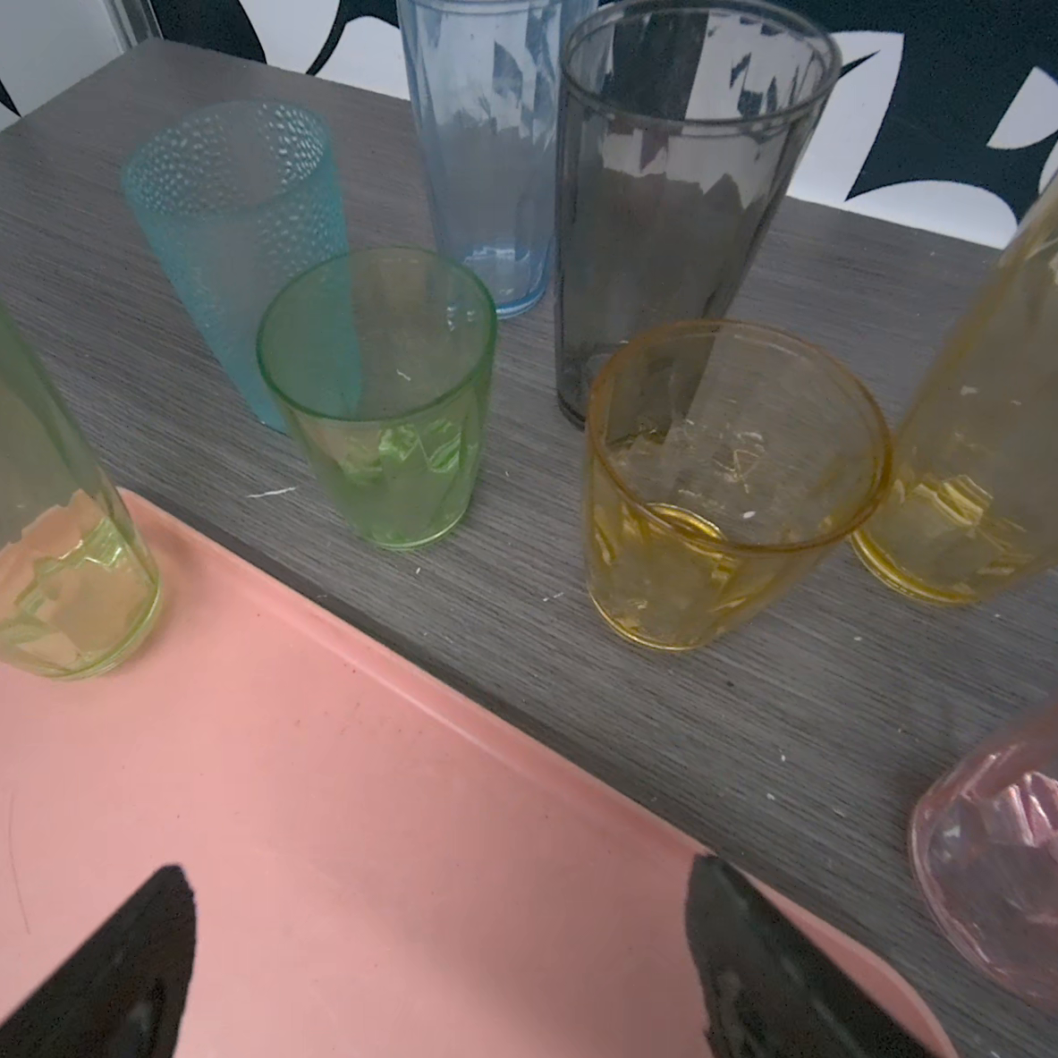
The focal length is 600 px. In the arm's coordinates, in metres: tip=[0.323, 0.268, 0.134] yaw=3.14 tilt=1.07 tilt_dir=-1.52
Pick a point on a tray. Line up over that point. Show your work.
Tray: pixel (440, 892)
Spot straight below the gripper: (473, 933)
Offset right in the image ~ -0.011 m
Offset up in the image ~ 0.012 m
Image right, in the arm's axes = (cos(yaw), sin(yaw)) = (cos(3.14), sin(3.14)) = (-1.000, 0.002)
Image up, in the arm's axes = (-sin(yaw), cos(yaw)) = (-0.002, -1.000)
Move = offset right * image right + offset up * image up = -0.011 * (-1.000, 0.002) + 0.012 * (-0.002, -1.000) = (0.011, -0.012) m
Target = tip + move = (0.323, 0.268) + (0.011, -0.012) = (0.334, 0.256) m
Distance to move = sqrt(0.011**2 + (-0.012)**2) = 0.016 m
Lined up before moving (within 0.02 m)? 0.016 < 0.02, so yes
